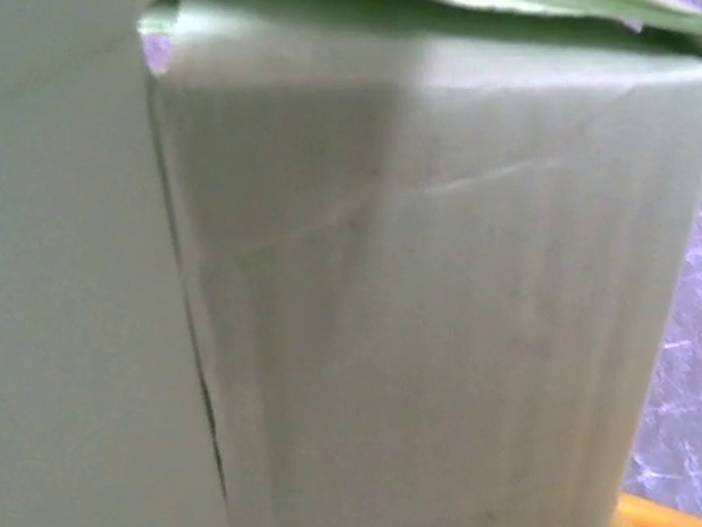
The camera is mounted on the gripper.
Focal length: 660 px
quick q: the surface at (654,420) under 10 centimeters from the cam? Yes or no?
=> no
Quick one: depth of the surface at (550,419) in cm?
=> 6.1 centimeters
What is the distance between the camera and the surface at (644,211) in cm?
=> 5.4 centimeters
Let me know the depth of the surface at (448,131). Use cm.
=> 4.8 centimeters
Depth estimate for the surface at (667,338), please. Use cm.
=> 19.9 centimeters
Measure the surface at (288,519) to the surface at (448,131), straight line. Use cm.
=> 3.8 centimeters
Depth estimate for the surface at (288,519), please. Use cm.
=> 6.1 centimeters
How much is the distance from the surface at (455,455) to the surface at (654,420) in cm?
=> 16.4 centimeters
